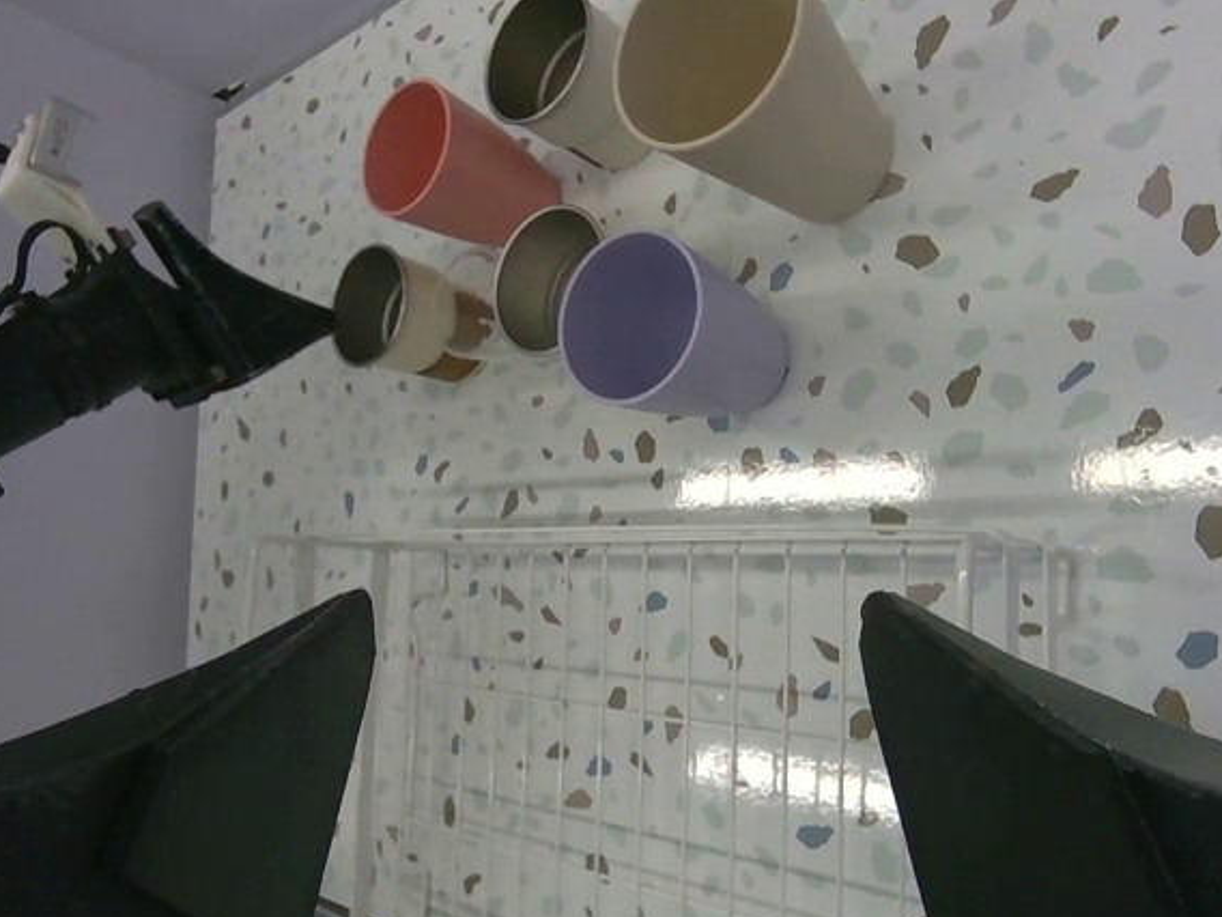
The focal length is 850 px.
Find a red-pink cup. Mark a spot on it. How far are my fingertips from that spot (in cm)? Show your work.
Where the fingertips would meet: pixel (615, 612), depth ≈ 14.9 cm
Red-pink cup: pixel (446, 173), depth ≈ 45.8 cm
Ahead = object depth − fingertip depth = 45.8 − 14.9 = 30.9 cm
Right of the fingertips ≈ -9.5 cm
Down from the fingertips ≈ -20.1 cm
Total distance = √(ahead² + right² + down²) = √(30.9² + (-9.5)² + (-20.1)²) = 38.1 cm
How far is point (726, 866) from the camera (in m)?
0.44
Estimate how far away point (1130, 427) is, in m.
0.34
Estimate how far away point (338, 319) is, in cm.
52.9
